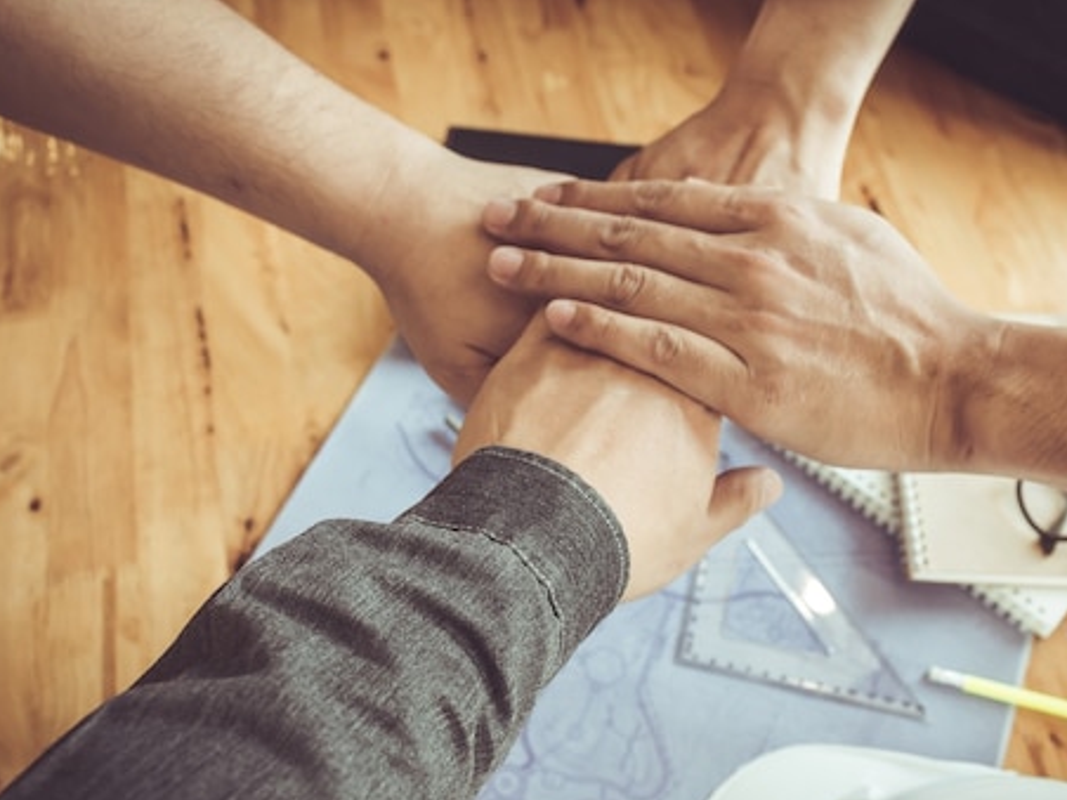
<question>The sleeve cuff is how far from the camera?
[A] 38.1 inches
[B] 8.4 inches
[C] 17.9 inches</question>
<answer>C</answer>
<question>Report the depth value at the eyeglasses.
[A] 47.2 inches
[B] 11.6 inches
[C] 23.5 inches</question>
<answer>C</answer>
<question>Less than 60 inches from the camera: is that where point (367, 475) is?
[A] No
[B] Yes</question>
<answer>B</answer>
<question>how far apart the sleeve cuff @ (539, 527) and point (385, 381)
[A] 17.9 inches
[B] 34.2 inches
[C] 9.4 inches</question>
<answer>C</answer>
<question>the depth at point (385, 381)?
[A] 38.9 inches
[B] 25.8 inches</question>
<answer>B</answer>
